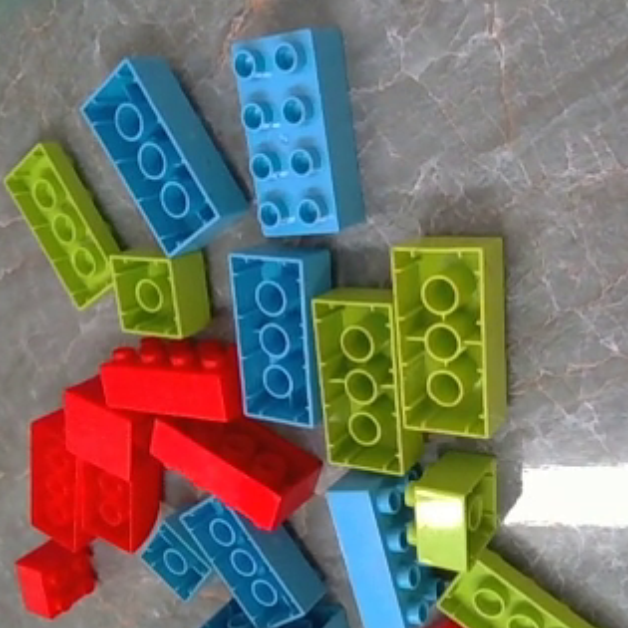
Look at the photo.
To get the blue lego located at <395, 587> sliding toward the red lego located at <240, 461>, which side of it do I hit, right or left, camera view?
right

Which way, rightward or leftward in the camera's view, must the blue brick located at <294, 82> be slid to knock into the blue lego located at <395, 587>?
rightward

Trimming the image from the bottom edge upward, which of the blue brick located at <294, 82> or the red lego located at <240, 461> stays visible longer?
the blue brick

